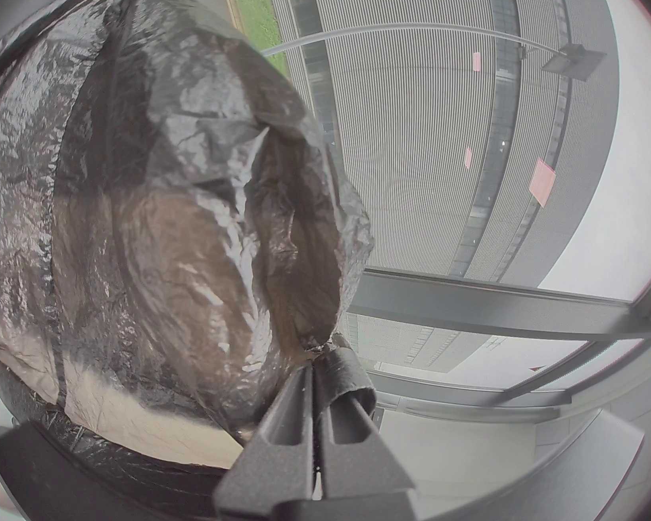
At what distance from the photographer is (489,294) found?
63.6cm

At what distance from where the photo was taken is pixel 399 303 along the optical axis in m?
0.673

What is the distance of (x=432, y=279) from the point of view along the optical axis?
712 millimetres

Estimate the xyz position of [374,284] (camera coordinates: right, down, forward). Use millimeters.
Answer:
(178, 88, 741)

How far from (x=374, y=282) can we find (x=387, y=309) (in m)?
0.117

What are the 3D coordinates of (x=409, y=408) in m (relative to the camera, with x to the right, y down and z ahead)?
(0.864, 1.481, 1.729)

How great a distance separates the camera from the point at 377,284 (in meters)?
0.739

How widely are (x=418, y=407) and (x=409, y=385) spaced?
0.925 feet

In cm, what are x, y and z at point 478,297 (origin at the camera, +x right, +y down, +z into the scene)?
(55.0, 13.1, 63.9)

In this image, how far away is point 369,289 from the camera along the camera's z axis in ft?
2.391

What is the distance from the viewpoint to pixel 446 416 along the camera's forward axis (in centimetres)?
158.4

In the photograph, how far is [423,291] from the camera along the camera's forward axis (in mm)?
687

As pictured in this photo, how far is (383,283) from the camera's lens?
73.5 cm

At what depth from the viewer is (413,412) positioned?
1.695m
